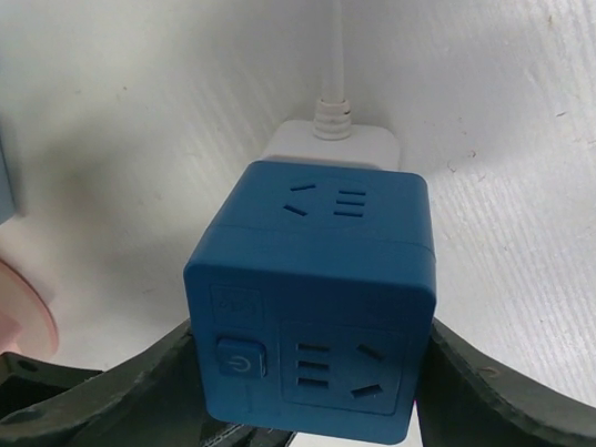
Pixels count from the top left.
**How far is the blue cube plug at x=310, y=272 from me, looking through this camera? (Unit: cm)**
About 10.8 centimeters

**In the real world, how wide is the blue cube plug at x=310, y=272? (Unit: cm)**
About 5.8 centimeters

